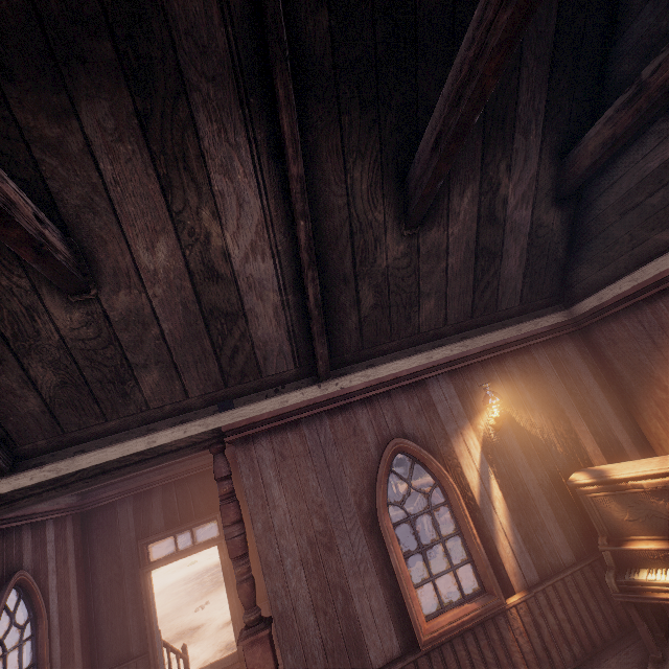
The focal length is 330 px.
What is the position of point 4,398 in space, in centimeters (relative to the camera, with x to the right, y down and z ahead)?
(-371, 72, 376)

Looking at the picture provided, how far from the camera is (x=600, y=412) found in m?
5.31

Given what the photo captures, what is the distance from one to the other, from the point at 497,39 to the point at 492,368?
4.16 metres

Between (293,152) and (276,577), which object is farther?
(276,577)

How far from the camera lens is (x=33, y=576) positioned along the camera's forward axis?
18.3ft

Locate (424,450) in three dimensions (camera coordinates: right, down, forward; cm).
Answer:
(125, 160, 464)

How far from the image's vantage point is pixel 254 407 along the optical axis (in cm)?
454

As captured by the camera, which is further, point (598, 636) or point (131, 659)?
point (131, 659)

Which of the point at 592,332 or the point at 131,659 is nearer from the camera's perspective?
the point at 592,332

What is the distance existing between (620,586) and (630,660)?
2.98 ft

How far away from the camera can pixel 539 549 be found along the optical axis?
14.6ft

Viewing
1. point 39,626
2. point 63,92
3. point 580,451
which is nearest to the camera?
point 63,92

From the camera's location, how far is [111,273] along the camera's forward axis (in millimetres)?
3625

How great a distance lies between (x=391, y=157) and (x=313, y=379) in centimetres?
314

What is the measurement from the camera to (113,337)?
3.88m

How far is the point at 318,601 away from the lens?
391cm

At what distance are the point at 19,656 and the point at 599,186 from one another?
11.2 metres

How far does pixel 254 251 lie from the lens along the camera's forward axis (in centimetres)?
402

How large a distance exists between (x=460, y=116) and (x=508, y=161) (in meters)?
2.07

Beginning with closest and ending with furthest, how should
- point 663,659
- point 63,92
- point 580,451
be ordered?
point 63,92 → point 663,659 → point 580,451

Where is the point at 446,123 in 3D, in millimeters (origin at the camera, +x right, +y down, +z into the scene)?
(1089, -2042, 3242)

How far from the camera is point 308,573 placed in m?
4.00

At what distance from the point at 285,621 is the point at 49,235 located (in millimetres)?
4686
